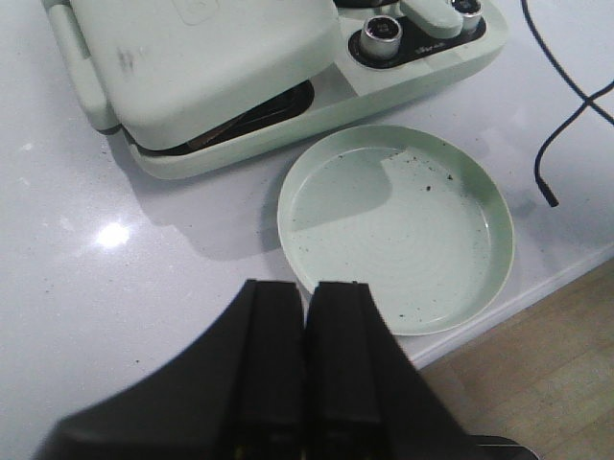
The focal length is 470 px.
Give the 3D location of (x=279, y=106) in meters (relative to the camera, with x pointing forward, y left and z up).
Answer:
(0.366, 0.022, 0.079)

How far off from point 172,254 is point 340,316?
0.291 metres

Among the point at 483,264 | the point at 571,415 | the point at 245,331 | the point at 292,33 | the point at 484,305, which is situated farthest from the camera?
the point at 571,415

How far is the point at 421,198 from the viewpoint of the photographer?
396 mm

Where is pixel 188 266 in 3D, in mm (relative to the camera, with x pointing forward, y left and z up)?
(360, 91, -44)

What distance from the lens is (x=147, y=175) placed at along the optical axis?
0.397 metres

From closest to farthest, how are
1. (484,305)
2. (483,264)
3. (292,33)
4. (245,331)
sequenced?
(245,331) → (292,33) → (484,305) → (483,264)

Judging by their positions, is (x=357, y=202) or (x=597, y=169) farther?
(x=597, y=169)

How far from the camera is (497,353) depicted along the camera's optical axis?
1.110m

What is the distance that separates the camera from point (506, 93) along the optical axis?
1.539ft

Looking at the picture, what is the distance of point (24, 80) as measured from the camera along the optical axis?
44.0cm

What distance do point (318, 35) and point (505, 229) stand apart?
0.682ft

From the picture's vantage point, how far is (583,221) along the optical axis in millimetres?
400

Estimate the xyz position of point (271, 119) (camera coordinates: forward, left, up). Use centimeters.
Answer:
(36.0, 2.8, 6.9)

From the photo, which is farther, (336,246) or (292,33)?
(336,246)

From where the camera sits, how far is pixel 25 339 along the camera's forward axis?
32.5 centimetres

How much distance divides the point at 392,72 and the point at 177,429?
37.0 centimetres

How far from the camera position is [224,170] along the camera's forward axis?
404 mm

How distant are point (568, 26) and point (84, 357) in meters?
0.566

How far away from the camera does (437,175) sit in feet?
1.344

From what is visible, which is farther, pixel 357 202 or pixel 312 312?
pixel 357 202

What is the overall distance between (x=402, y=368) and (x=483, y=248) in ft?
1.047

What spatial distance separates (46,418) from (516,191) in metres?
0.394
